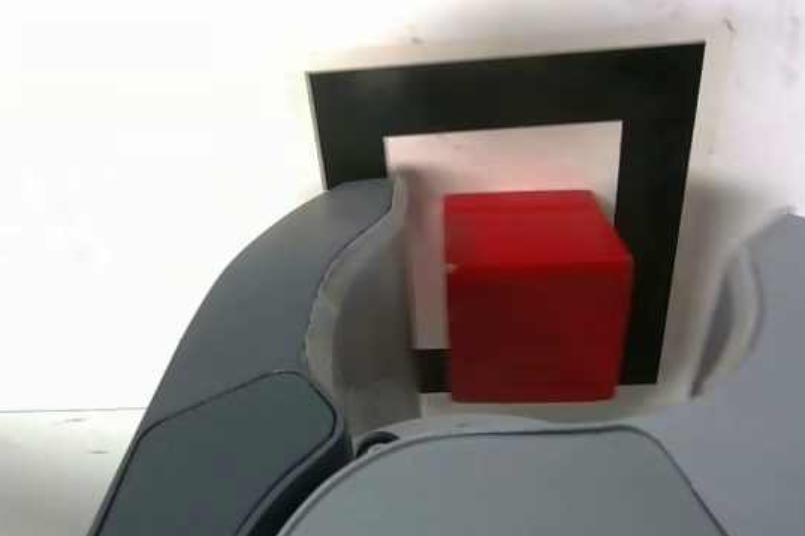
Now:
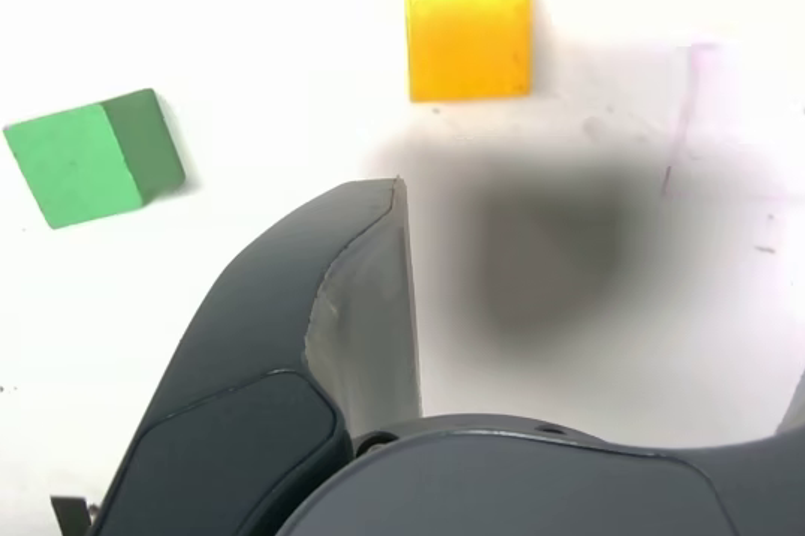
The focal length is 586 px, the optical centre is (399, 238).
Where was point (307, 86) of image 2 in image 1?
out of view
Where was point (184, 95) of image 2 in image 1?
out of view
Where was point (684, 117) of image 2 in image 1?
out of view
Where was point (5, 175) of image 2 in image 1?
out of view
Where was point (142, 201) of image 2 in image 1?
out of view
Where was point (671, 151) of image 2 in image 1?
out of view
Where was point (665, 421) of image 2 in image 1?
out of view
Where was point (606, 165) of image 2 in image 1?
out of view
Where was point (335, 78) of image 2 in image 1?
out of view
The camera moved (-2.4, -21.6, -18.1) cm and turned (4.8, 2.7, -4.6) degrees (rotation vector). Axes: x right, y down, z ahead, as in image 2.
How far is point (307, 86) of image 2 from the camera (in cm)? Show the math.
Match in image 1: out of view, so can't triangulate
Estimated depth ≈ 23.1 cm
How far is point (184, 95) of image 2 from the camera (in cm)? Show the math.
Match in image 1: out of view, so can't triangulate
Estimated depth ≈ 23.5 cm
